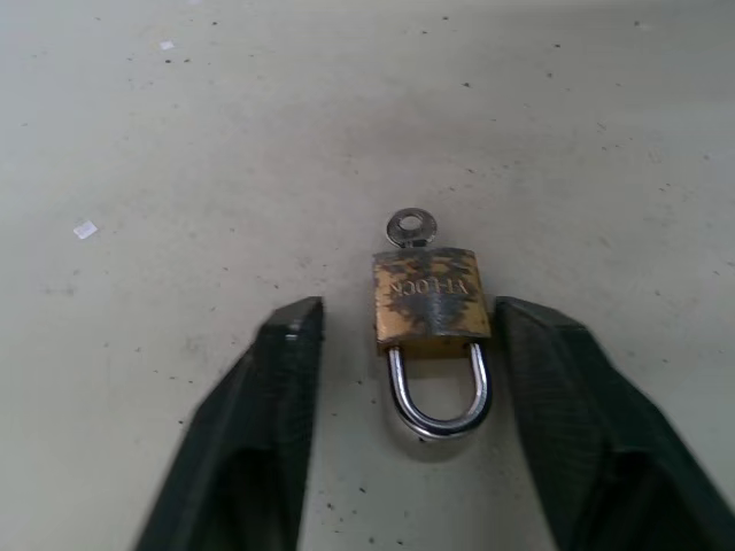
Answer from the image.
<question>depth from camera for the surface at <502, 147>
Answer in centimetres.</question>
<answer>13.2</answer>
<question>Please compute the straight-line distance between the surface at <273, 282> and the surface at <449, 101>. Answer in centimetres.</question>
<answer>8.3</answer>
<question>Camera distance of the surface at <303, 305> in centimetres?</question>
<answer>10.0</answer>
